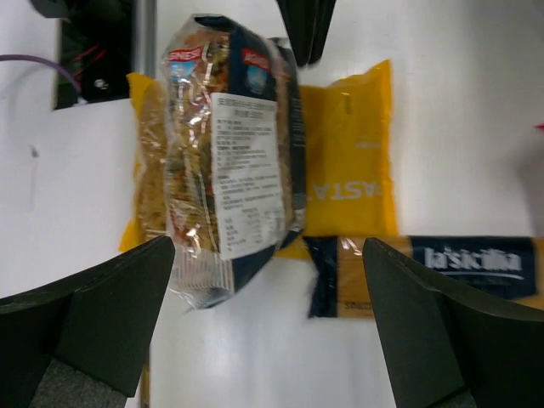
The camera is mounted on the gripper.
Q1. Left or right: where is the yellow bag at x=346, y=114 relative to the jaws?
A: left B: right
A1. B

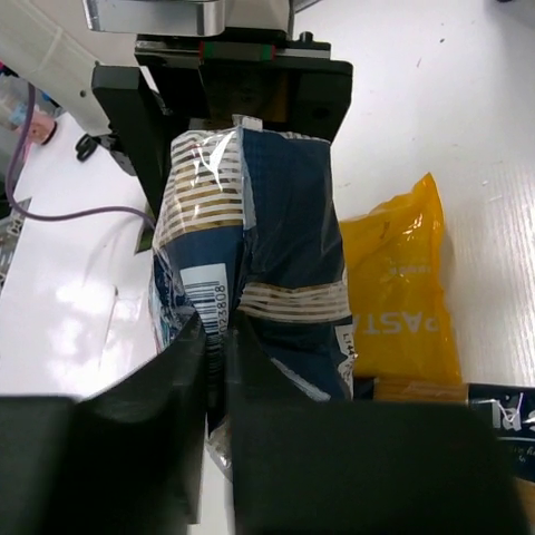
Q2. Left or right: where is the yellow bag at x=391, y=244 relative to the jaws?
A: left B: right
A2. B

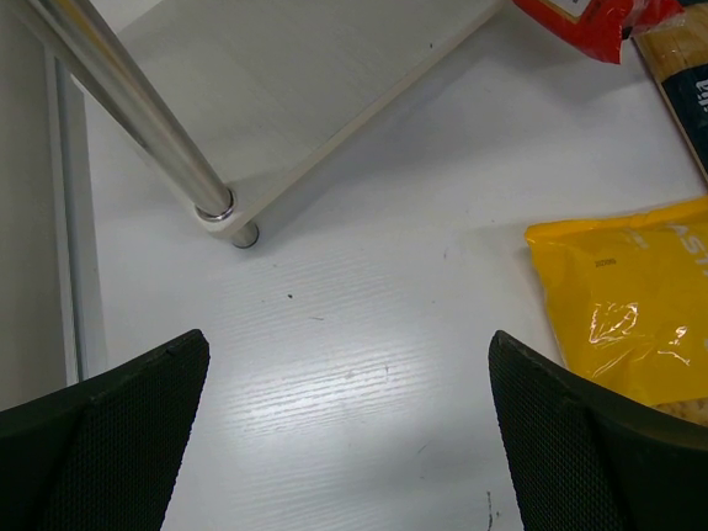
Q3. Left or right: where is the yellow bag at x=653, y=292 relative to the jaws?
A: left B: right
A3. B

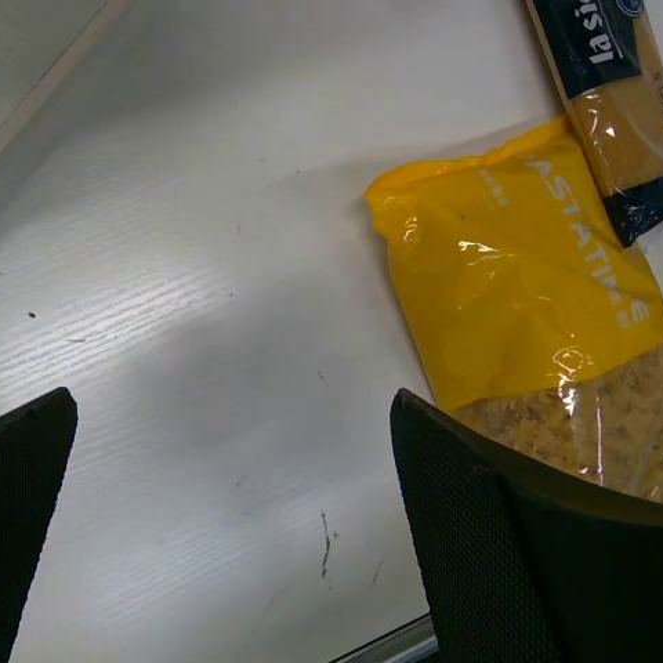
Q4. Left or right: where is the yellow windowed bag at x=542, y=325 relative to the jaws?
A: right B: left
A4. A

